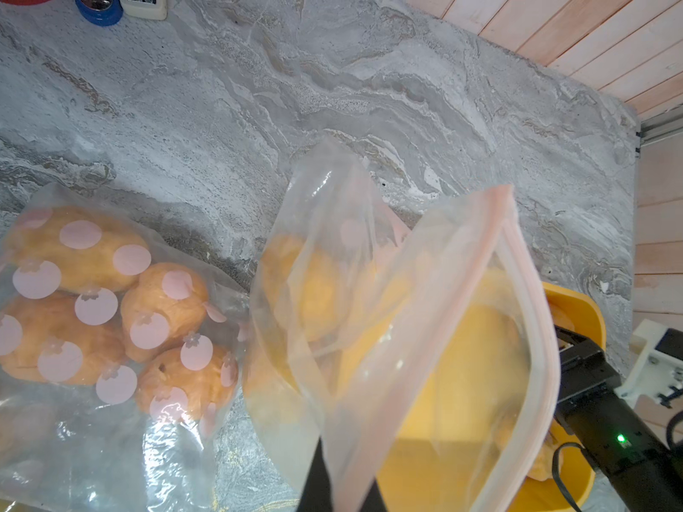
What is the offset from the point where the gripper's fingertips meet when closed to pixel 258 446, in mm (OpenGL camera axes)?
(-88, -136, -204)

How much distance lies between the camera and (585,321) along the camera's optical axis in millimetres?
357

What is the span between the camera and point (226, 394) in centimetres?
25.1

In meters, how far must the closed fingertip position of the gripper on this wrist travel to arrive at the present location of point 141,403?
0.19

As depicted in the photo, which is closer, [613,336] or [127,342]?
[127,342]

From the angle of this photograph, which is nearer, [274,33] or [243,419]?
[243,419]

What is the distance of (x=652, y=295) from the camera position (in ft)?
1.69

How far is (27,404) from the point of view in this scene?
7.72 inches

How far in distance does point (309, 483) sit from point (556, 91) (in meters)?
0.60

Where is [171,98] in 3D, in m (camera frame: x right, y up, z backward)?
(-0.175, 0.151, -0.297)

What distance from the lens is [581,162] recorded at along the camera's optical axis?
0.47 m

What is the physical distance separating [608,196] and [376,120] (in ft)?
1.40

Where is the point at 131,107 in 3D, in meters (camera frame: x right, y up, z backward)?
(-0.208, 0.137, -0.286)

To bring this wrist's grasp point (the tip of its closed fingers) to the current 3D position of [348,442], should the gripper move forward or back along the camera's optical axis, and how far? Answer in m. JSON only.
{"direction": "back", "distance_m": 0.018}

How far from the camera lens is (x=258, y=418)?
0.28 meters

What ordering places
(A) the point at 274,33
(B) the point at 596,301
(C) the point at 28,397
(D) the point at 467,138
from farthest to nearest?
(B) the point at 596,301, (D) the point at 467,138, (A) the point at 274,33, (C) the point at 28,397

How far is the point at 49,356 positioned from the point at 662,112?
88.7 cm

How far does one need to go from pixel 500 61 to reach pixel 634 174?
32.1 centimetres

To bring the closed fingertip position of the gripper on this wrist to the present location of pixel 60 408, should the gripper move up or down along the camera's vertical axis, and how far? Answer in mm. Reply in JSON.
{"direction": "down", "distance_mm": 49}

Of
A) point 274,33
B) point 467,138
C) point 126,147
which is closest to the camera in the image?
point 126,147

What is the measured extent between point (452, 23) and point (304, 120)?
0.871 feet

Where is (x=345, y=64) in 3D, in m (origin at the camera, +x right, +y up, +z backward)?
(0.005, 0.220, -0.356)

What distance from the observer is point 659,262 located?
0.51 meters

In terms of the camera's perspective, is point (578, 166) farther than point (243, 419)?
Yes

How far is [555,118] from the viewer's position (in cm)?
45.7

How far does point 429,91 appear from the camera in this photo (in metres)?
0.39

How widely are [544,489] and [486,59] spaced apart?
53.5 cm
